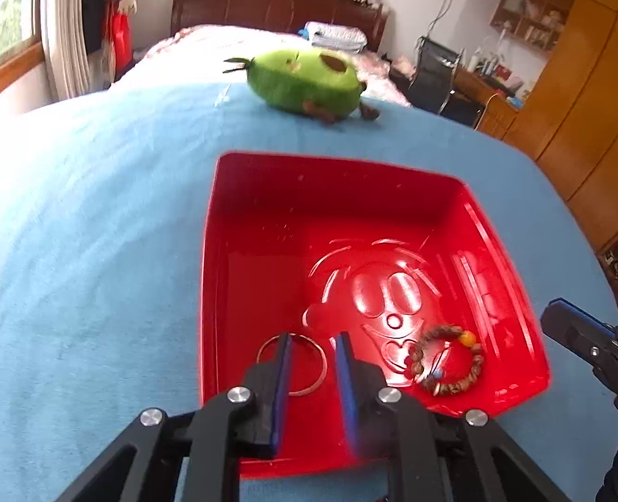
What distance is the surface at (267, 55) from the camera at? That's 13.0 inches.
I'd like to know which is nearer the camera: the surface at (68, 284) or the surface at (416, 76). Looks like the surface at (68, 284).
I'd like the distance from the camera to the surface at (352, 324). 8.3 inches, roughly.
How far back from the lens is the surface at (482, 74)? Maybe 76.6 inches.
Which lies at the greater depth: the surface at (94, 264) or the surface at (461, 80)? It would be the surface at (461, 80).
